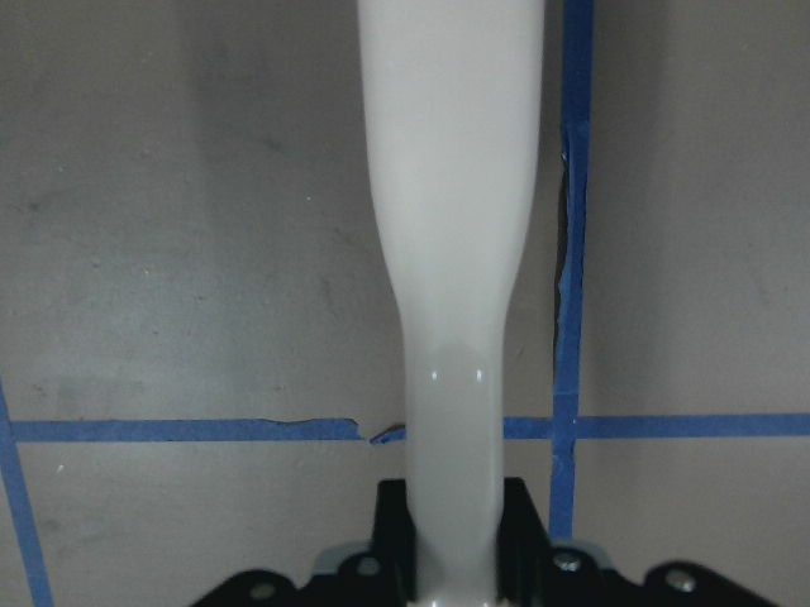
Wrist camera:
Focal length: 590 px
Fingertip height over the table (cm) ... 7.8
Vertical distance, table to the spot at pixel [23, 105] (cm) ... 0.0
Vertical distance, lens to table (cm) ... 21.7
